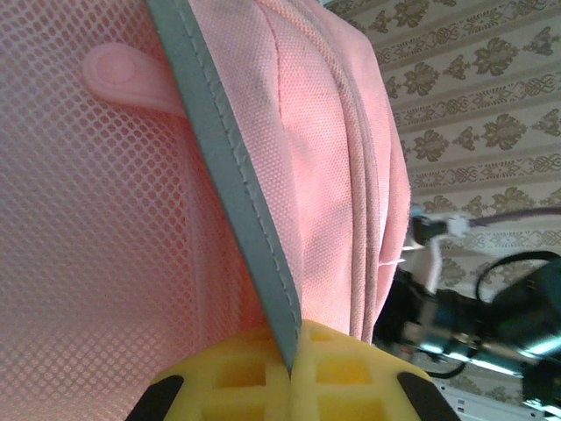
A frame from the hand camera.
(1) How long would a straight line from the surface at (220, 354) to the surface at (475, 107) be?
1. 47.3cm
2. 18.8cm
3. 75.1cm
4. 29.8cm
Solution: 3. 75.1cm
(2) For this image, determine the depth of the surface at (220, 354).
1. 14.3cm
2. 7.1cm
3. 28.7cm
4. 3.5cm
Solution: 2. 7.1cm
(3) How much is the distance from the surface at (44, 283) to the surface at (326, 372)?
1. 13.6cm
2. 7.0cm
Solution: 2. 7.0cm
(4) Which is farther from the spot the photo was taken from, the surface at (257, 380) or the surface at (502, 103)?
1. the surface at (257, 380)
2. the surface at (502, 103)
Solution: 2. the surface at (502, 103)
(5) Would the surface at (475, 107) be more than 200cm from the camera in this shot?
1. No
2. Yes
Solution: 1. No
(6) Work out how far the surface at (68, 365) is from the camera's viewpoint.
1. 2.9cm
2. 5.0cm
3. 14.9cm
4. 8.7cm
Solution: 4. 8.7cm
